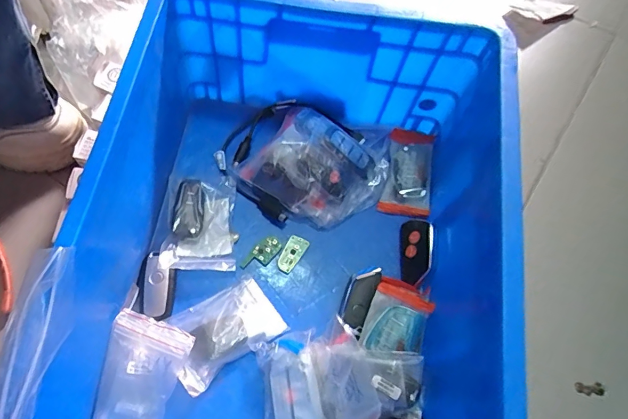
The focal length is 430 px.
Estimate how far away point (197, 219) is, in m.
0.458
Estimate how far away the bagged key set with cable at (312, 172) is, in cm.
48.0
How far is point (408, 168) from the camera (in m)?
0.472
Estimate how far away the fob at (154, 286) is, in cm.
44.3
